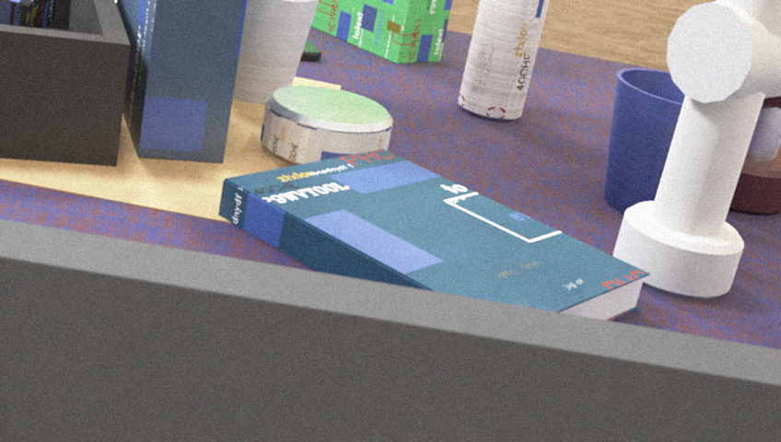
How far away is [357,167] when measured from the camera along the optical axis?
719 mm

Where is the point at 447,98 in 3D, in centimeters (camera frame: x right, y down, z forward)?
(4.7, -10.3, 99.2)

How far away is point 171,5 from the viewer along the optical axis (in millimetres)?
692

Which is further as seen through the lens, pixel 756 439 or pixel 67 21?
pixel 67 21

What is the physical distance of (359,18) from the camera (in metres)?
1.09

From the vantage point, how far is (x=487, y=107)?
3.099 feet

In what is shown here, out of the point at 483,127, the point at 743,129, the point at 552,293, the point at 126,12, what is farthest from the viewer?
the point at 483,127

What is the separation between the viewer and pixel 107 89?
2.245 ft

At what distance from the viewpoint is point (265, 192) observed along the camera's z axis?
65.1 centimetres

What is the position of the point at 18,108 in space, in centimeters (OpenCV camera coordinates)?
(-21.1, -6.4, 67.4)

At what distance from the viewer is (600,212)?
2.622 feet

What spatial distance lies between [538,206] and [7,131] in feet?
1.10

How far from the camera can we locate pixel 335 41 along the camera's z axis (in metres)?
1.10

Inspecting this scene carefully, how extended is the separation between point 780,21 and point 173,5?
0.34 meters

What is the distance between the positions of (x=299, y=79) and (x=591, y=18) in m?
2.83

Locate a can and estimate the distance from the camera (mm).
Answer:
[322,124], 748 mm

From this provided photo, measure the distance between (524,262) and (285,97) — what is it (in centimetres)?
23.1

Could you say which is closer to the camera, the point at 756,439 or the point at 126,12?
the point at 756,439
